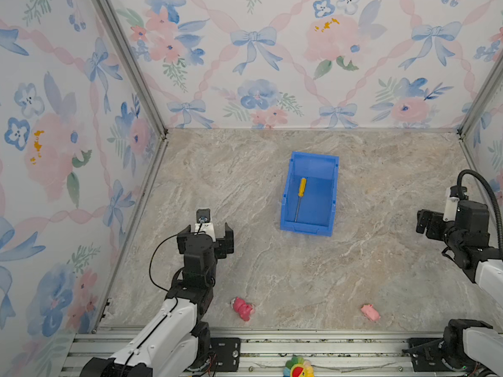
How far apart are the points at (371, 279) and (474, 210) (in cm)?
34.9
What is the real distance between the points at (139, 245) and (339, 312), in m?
0.607
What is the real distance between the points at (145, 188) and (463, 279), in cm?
104.4
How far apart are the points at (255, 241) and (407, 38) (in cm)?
77.3
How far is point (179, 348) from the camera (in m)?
0.600
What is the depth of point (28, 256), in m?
0.630
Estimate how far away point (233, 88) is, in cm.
111.7
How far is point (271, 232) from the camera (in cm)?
96.5
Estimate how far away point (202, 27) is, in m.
0.947
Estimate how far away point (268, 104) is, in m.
1.171
